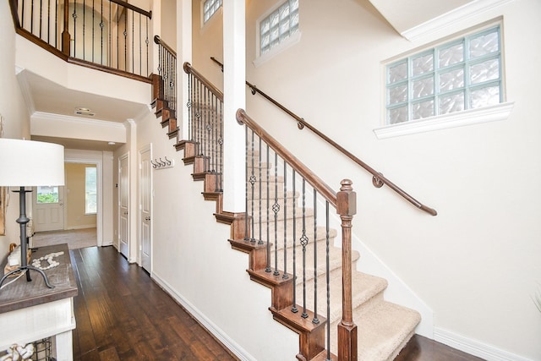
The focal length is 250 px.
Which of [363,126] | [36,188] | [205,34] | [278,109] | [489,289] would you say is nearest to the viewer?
[489,289]

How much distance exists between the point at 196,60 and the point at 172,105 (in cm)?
260

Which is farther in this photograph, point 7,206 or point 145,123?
point 145,123

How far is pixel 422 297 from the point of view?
2.14 m

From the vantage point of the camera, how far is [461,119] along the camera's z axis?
1.94 meters

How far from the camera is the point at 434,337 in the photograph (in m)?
2.04

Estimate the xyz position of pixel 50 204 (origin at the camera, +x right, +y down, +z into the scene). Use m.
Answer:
(-6.95, 0.75, 7.93)

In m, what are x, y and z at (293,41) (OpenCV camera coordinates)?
(0.30, -1.79, 3.24)

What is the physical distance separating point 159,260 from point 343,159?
2805 millimetres

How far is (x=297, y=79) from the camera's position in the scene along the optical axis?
3219 millimetres

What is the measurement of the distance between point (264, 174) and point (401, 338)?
2228mm

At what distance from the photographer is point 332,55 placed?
2.80 meters

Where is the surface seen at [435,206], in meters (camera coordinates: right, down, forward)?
(1.37, 0.22, 2.09)

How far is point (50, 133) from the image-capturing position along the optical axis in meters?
4.04

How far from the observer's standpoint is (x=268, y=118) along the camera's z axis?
3635 mm

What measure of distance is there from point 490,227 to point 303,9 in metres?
2.98

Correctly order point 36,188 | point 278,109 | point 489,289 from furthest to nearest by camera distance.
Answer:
point 36,188, point 278,109, point 489,289

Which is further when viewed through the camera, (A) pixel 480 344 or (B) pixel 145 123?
(B) pixel 145 123

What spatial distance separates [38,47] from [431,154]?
394cm

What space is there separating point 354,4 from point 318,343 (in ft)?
9.89

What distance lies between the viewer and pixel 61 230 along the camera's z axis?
8086mm

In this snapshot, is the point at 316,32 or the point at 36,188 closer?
the point at 316,32

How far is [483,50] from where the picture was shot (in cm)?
192
